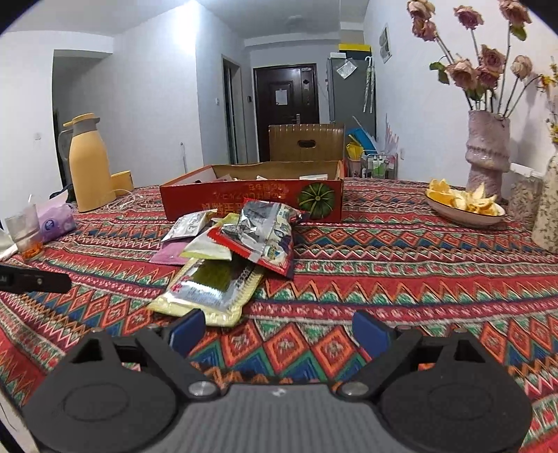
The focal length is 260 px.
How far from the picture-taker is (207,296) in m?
0.233

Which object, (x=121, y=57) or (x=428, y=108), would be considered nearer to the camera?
(x=428, y=108)

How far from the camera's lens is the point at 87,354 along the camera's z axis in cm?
6.5

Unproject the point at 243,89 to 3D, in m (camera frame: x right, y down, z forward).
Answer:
(-0.634, -2.781, 3.812)

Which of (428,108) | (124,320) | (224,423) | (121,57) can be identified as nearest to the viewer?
(224,423)

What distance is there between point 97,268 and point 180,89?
2.945 metres

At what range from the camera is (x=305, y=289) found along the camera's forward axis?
255 millimetres

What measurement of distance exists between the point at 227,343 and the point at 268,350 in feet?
0.111

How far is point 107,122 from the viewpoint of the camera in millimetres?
2692

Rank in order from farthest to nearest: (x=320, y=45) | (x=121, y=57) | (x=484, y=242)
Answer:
1. (x=320, y=45)
2. (x=121, y=57)
3. (x=484, y=242)

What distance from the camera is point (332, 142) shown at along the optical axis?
1.215 meters

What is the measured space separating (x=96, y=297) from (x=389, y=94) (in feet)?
8.166

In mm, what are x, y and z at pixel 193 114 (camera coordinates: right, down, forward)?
(-986, -1556, 2529)

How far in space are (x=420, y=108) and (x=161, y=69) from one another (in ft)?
9.240

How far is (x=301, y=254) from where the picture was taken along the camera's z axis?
321 mm

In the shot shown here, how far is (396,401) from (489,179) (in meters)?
0.698

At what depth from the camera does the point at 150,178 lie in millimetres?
2979

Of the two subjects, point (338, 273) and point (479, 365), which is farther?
point (338, 273)

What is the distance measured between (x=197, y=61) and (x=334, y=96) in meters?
1.660

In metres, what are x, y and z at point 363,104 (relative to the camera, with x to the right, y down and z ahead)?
(0.967, -1.726, 2.577)

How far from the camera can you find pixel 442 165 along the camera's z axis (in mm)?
1033

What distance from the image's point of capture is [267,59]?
3851 mm

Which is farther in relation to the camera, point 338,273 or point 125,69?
point 125,69
